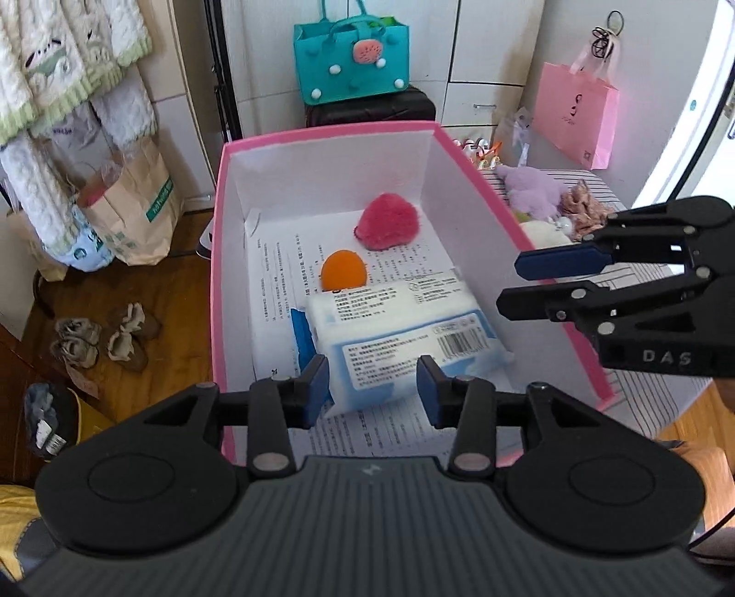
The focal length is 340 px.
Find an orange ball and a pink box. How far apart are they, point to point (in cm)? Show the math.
Orange ball: pixel (343, 277), depth ≈ 28.1 cm
Pink box: pixel (331, 133), depth ≈ 29.4 cm
Offset in the image plane ≈ 13.3 cm
Depth offset = 29.4 − 28.1 = 1.3 cm
Distance = √(offset in the image plane² + depth offset²) = √(13.3² + 1.3²) = 13.4 cm
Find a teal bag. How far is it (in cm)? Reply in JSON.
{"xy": [352, 55], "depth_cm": 72.0}
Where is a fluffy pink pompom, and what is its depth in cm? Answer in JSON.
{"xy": [388, 221], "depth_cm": 33.0}
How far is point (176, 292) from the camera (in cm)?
109.0
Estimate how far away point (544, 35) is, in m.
0.88
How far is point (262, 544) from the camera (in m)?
0.04
